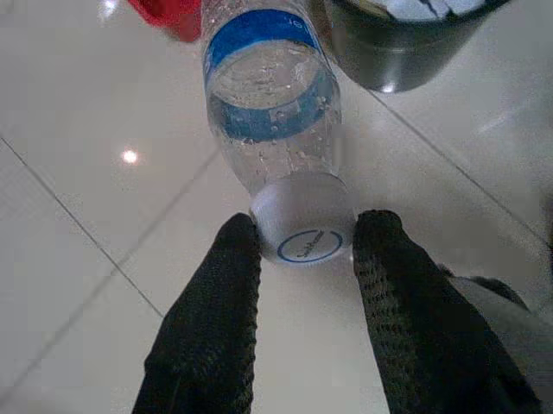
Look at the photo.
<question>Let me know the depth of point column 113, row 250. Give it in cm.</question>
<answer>About 67.8 cm.</answer>
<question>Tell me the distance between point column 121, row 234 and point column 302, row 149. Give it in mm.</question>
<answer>About 642 mm.</answer>
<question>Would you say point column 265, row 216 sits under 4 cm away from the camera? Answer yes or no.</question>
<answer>No.</answer>
